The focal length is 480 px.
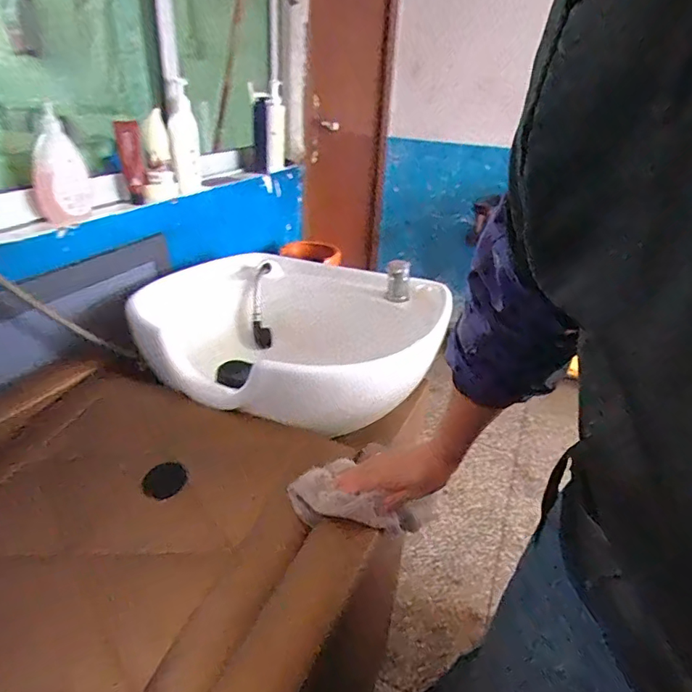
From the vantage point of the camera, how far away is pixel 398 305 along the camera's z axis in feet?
3.486

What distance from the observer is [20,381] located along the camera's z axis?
81.3 cm

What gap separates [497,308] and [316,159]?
1598 millimetres

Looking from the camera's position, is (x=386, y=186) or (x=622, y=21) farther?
(x=386, y=186)

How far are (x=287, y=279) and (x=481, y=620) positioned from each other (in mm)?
944

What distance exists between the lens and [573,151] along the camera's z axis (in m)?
0.202

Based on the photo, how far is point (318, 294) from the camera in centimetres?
115.9

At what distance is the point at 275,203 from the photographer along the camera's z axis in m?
1.545

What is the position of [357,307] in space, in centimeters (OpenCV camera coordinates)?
(2.6, -8.7, 112.9)

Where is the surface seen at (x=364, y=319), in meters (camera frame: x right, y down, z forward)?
(0.040, -0.058, 1.111)

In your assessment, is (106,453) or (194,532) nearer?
(194,532)

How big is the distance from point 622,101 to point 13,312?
2.942ft

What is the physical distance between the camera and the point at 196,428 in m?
0.741

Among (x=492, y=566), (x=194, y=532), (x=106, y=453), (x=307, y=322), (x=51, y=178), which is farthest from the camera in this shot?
(x=492, y=566)

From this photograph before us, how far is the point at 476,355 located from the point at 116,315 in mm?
774

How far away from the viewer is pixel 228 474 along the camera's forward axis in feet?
2.222

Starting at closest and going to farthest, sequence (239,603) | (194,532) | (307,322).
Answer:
(239,603)
(194,532)
(307,322)

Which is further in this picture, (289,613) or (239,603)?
(239,603)

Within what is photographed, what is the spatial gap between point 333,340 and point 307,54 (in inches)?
39.95

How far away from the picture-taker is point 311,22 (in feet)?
5.172

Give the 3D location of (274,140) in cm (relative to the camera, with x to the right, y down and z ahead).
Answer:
(-21.7, -61.3, 148.3)

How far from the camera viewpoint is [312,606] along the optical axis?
48.3cm

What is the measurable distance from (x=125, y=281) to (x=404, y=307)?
591 millimetres
